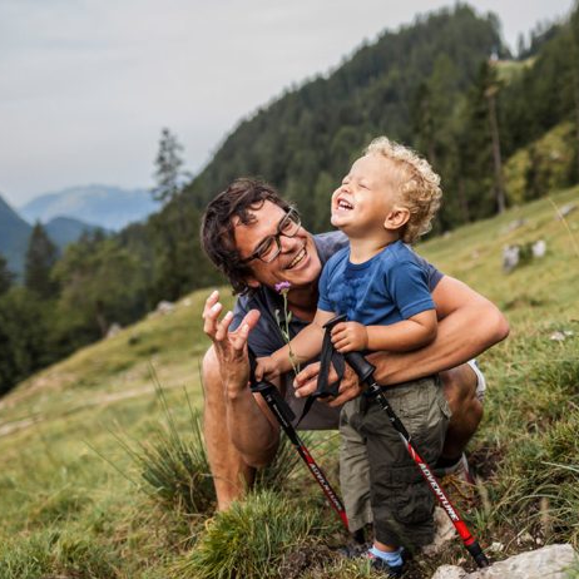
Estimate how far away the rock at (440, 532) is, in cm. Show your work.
Edges: (440, 506), (426, 555)
Real size ≈ 28.5 cm
Size in the image = √((440 - 426)² + (555 - 506)²) = 51 px
Focal length ≈ 520 px
Depth = focal length × real size / size in the image = 520 × 28.5 / 51 = 290.6 cm
